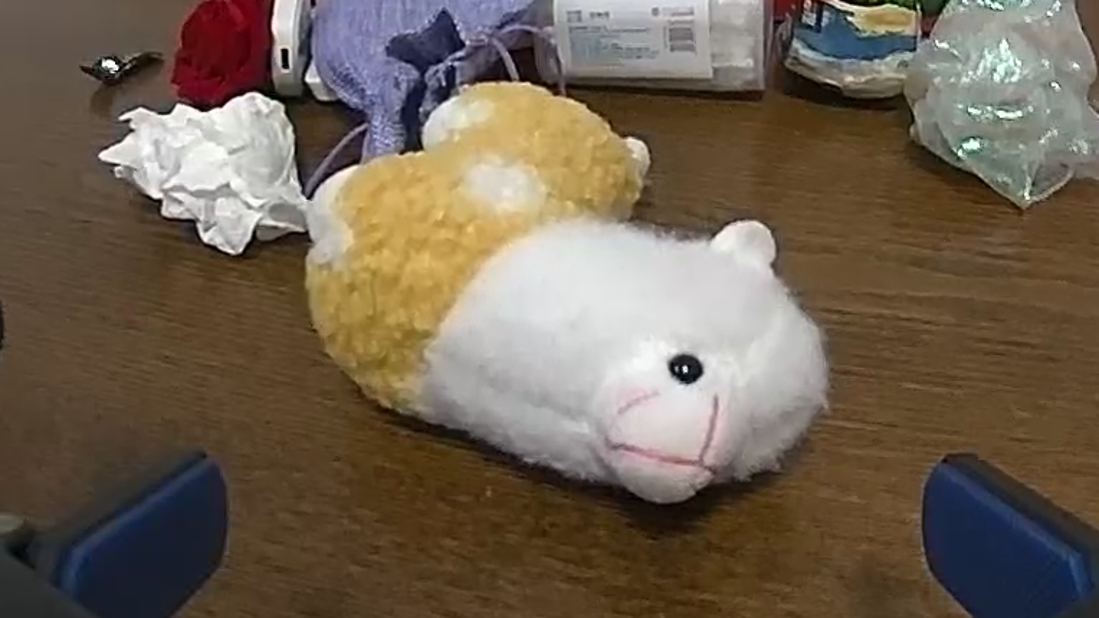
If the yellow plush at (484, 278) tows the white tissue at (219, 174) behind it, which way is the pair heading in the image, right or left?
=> right
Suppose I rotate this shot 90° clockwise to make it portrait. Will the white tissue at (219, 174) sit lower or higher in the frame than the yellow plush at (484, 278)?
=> higher
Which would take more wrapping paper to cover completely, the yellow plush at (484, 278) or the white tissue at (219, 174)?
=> the yellow plush
